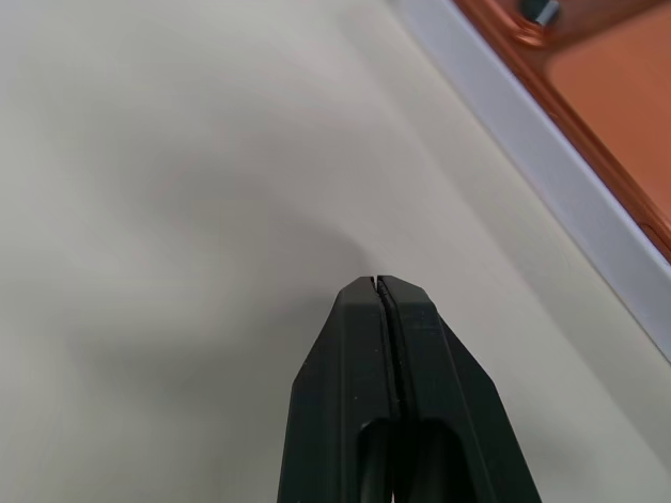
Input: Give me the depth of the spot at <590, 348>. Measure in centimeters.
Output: Estimated at 11.6 centimeters.
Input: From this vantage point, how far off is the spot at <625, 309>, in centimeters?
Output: Roughly 12.0 centimeters from the viewpoint.
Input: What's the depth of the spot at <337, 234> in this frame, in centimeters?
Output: Roughly 11.3 centimeters.
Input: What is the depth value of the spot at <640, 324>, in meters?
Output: About 0.119 meters.
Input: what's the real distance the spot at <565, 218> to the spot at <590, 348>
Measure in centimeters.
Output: roughly 3.7 centimeters
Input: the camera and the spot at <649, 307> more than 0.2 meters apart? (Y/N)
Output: N
